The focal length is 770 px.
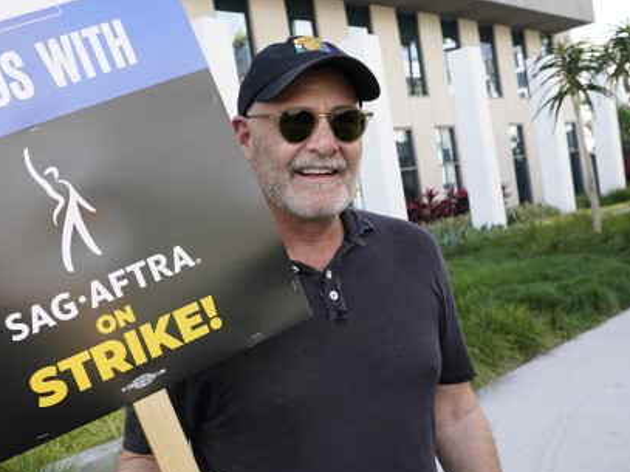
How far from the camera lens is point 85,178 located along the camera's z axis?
125 centimetres

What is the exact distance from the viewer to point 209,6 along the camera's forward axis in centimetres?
1771

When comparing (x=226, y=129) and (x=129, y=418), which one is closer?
(x=226, y=129)

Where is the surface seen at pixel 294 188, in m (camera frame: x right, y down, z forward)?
(-0.05, -0.10, 1.68)

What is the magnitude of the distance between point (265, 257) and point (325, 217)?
313 millimetres

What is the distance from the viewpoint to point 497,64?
27.8 metres

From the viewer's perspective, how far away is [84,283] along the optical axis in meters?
1.22

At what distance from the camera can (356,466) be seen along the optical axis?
5.22 feet

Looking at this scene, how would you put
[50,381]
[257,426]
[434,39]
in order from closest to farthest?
[50,381] < [257,426] < [434,39]

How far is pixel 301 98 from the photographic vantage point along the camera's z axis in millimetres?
1694

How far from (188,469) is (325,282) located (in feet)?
1.86

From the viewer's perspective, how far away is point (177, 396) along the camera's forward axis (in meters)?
1.56

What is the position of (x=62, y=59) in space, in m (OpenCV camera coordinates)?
(-0.42, -0.29, 1.27)

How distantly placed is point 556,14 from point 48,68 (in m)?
29.0

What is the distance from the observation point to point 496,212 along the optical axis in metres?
18.0

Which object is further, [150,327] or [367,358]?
[367,358]

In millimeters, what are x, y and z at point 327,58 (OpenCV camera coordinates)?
(23, -373, 1662)

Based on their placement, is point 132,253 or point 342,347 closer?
point 132,253

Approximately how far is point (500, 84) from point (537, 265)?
61.0ft

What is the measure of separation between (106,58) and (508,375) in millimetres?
5998

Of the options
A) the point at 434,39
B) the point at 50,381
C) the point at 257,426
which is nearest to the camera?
the point at 50,381

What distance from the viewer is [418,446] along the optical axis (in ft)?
5.56

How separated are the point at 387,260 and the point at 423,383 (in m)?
0.29
